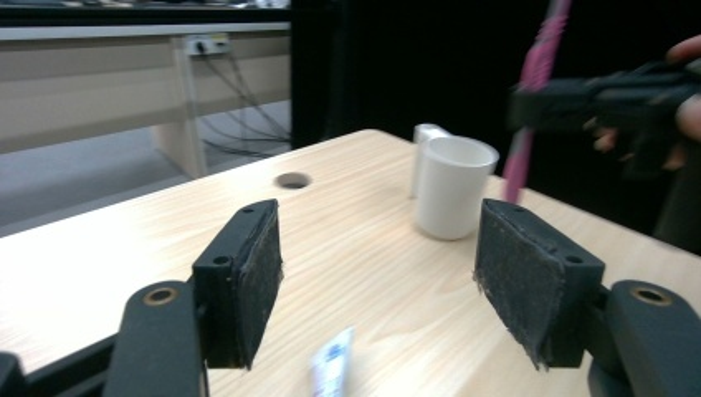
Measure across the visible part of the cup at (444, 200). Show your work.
Real span ~ 11.9 cm
Endpoints: (433, 237), (464, 138)
Span in pixels = sqrt((464 - 433)**2 + (237 - 138)**2) = 104 px
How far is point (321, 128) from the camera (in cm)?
161.7
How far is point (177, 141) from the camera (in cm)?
173.8
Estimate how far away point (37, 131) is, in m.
1.210
